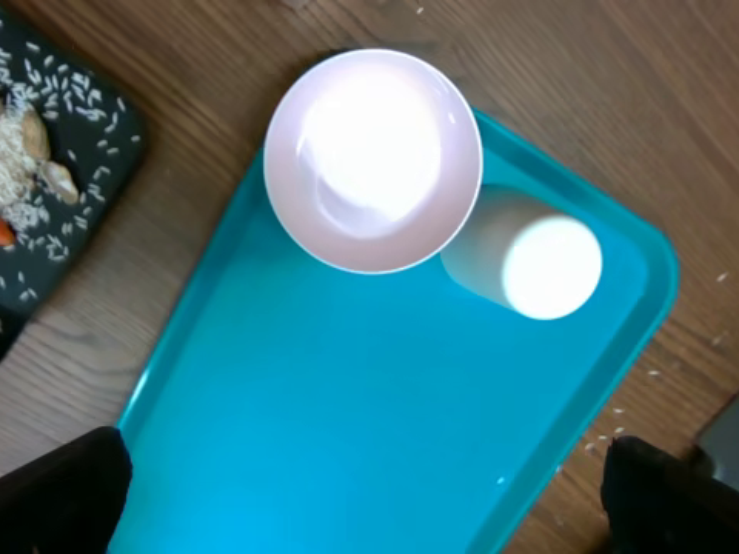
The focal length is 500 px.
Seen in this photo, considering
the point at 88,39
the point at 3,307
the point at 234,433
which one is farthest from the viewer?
the point at 234,433

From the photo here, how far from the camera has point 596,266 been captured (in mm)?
265

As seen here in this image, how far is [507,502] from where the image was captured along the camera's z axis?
1.303 feet

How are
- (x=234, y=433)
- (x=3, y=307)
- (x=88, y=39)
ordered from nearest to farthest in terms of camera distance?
(x=88, y=39)
(x=3, y=307)
(x=234, y=433)

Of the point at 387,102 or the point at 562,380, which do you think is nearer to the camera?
the point at 387,102

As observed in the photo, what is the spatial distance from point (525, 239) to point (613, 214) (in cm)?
12.8

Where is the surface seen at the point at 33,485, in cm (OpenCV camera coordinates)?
(-4.7, 2.9, 6.9)

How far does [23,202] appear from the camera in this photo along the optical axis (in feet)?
0.962

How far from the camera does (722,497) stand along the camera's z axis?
0.068 meters

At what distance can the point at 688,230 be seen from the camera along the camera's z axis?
365 mm

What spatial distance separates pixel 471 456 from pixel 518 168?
0.719 ft

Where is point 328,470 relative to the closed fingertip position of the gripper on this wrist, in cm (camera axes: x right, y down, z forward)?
(-2.9, 11.1, 27.8)

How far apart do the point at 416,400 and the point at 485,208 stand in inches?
6.02

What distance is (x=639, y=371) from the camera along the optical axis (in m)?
0.391

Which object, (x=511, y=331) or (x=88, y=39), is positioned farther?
(x=511, y=331)

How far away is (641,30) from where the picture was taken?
0.323 m

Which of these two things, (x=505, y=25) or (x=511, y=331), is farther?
(x=511, y=331)

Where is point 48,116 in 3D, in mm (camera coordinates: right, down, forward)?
(-184, -92, 284)

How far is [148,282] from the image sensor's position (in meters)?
0.321

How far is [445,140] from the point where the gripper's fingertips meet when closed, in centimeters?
24.0

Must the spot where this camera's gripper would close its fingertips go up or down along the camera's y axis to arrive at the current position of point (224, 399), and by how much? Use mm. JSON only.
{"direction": "down", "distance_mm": 51}

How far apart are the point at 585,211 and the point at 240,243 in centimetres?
23.6

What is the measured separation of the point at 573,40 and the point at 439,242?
162 millimetres

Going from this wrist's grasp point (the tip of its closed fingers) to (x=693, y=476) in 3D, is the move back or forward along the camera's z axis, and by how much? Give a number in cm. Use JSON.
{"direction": "back", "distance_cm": 2.1}

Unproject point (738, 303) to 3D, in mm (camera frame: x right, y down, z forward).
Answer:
(289, 21, 388)

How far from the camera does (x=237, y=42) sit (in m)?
0.292

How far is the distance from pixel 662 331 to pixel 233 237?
0.327 metres
